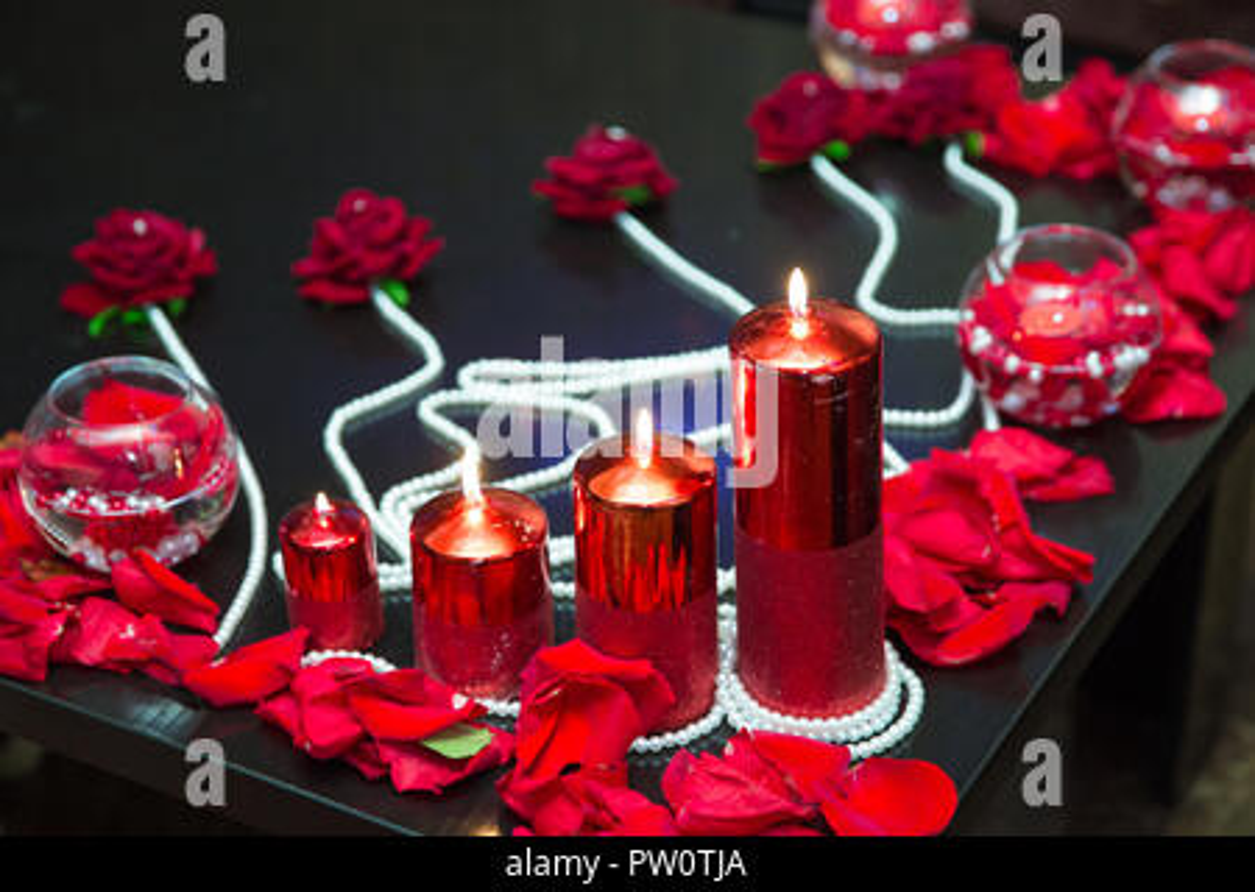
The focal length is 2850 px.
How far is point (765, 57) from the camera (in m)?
1.85
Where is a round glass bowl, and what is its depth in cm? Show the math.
Location: (126, 464)
Edges: (23, 461), (235, 464)
Apparent span = √((235 - 23)² + (464 - 461)²) = 212 px
Actual span ≈ 9.4 cm
Distance = focal length · actual span / apparent span = 2850 · 9.4 / 212 = 126.4 cm
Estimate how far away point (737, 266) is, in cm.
157.1
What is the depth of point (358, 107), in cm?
180.0
